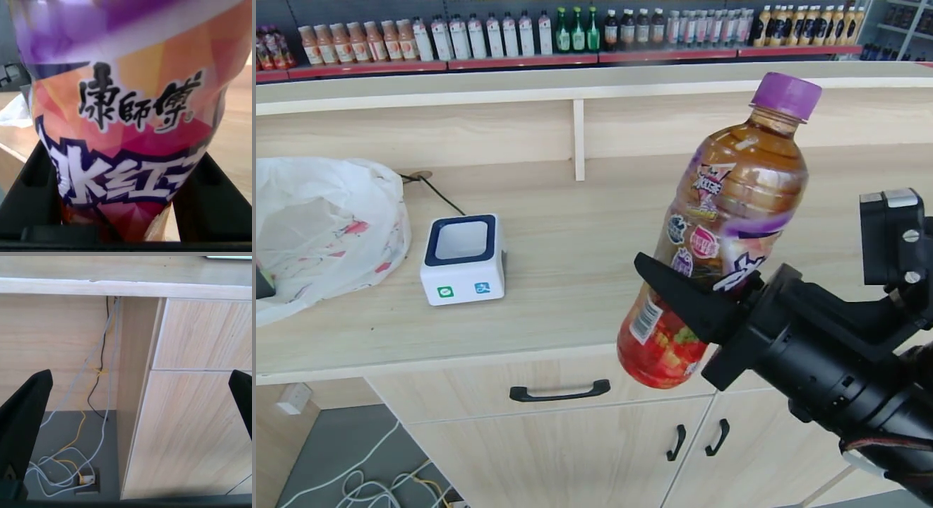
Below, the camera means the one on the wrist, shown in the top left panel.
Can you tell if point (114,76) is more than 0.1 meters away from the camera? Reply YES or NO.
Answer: NO
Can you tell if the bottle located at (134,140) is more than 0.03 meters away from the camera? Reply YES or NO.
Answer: YES
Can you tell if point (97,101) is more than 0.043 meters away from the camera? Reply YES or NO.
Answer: YES
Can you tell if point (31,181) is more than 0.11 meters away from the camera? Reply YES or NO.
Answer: NO
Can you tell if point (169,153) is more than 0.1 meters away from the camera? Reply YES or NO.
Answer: NO
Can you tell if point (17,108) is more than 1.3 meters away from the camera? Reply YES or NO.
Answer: NO
